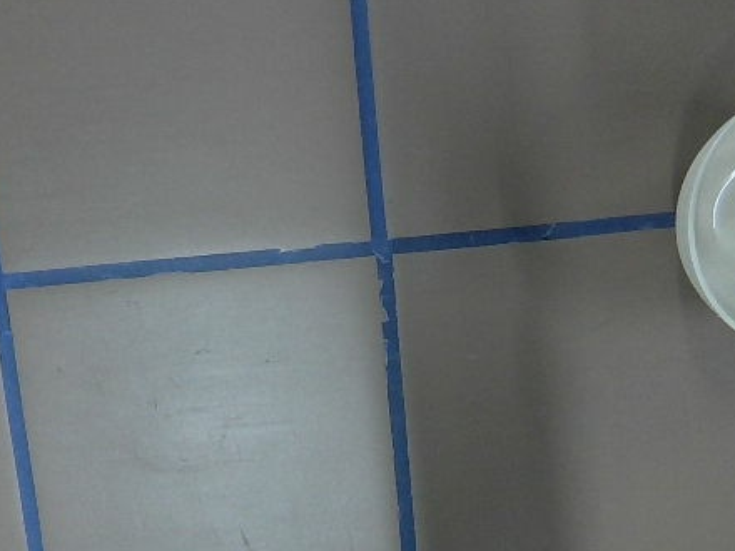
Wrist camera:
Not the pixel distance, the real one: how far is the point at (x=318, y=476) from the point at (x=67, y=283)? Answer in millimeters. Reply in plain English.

Measured in 3D, the distance from the point at (x=318, y=476) to the point at (x=67, y=283) is 200 millimeters.

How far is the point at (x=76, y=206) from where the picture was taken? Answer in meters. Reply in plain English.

The point at (x=76, y=206) appears at a camera distance of 0.476 meters.

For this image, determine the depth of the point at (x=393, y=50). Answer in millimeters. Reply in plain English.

The point at (x=393, y=50) has a depth from the camera of 469 millimeters.

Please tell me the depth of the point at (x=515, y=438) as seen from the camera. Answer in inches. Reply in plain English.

Along the camera's viewing axis, the point at (x=515, y=438) is 19.4 inches out.

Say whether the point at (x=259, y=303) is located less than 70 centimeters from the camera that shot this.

yes

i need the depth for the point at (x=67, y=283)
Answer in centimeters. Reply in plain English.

The depth of the point at (x=67, y=283) is 48.1 centimeters.

